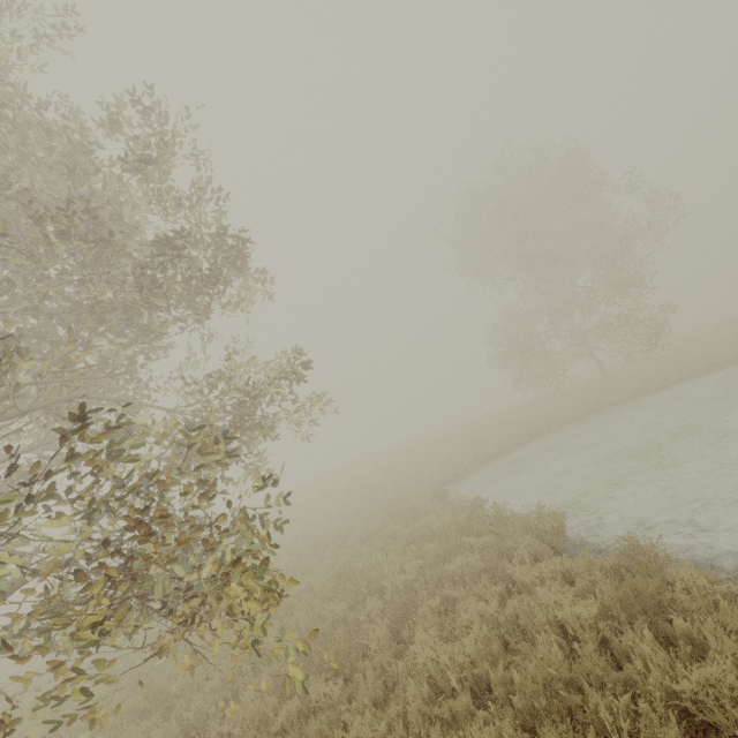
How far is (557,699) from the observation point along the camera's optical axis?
12.7 feet

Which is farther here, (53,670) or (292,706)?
(292,706)

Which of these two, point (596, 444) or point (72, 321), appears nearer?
point (72, 321)

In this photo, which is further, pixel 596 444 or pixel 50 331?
pixel 596 444

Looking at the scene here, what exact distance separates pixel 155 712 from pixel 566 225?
28135mm

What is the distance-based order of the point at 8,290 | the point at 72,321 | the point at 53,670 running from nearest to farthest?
1. the point at 53,670
2. the point at 8,290
3. the point at 72,321

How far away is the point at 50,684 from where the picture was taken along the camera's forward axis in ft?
31.2

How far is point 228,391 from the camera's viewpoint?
586cm

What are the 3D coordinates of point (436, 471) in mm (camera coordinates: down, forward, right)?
(4961, 17938, 3279)

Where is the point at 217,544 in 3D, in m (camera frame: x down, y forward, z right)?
(1.65, 3.47, -1.43)

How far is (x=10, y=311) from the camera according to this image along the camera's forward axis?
5.28 meters

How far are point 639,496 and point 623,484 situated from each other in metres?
0.99

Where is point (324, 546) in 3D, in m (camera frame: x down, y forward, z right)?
(6.44, 13.43, -1.62)

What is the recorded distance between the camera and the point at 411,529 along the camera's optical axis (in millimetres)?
10742

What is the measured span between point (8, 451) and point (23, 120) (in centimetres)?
639

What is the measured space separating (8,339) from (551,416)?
21069mm

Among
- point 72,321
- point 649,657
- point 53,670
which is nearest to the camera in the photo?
point 53,670

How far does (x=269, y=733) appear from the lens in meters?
5.30

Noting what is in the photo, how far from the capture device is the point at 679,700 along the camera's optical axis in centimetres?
347

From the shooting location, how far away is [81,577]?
9.88 feet

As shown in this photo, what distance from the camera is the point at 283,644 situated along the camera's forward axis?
7.05m

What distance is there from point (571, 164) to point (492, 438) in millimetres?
17623

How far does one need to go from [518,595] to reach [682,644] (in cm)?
272
